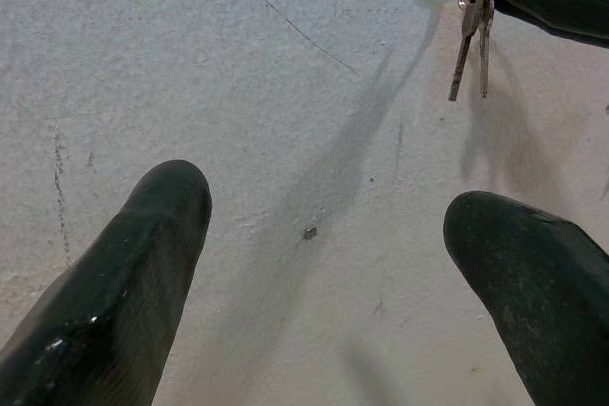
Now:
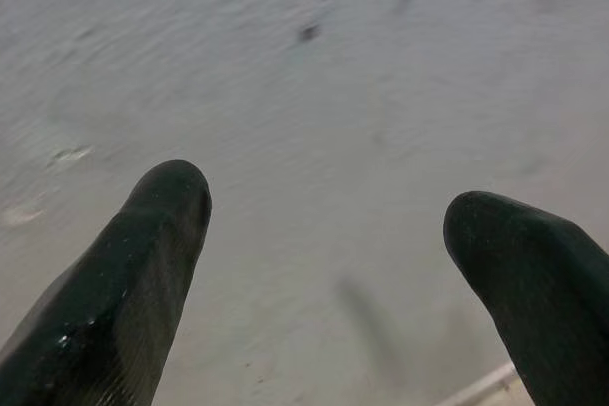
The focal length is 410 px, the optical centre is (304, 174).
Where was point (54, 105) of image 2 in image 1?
hidden
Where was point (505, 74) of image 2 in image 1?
hidden
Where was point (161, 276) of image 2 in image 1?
on the gripper
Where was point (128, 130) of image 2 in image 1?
hidden
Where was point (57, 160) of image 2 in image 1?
hidden
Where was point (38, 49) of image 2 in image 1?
hidden
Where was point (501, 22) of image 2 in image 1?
hidden
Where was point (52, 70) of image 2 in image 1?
hidden
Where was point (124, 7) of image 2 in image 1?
hidden
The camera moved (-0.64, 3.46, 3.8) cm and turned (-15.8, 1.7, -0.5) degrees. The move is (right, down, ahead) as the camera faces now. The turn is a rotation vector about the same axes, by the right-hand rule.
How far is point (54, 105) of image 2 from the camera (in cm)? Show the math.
Same point in image 1: hidden, so can't triangulate
Depth ≈ 13.9 cm
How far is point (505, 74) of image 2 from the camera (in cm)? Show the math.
Same point in image 1: hidden, so can't triangulate
Depth ≈ 23.6 cm
